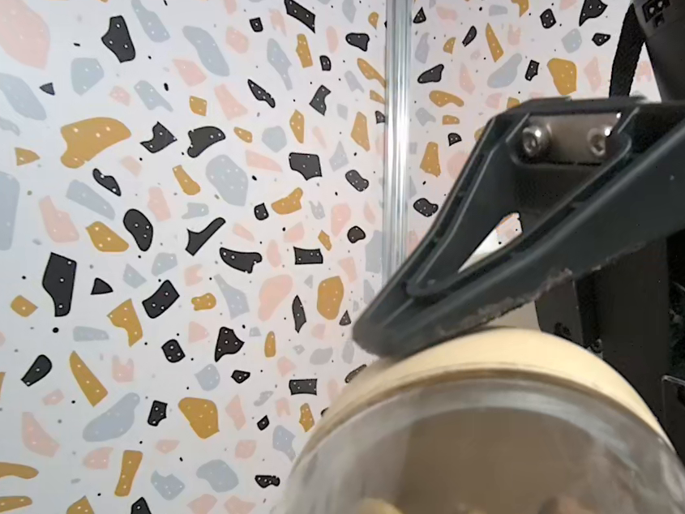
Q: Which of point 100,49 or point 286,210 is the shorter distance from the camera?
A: Point 100,49 is closest.
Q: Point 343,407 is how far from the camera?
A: Approximately 3.8 inches.
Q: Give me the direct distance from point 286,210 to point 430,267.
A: The distance is about 28.7 inches.
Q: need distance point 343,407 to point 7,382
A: They're about 24.5 inches apart.
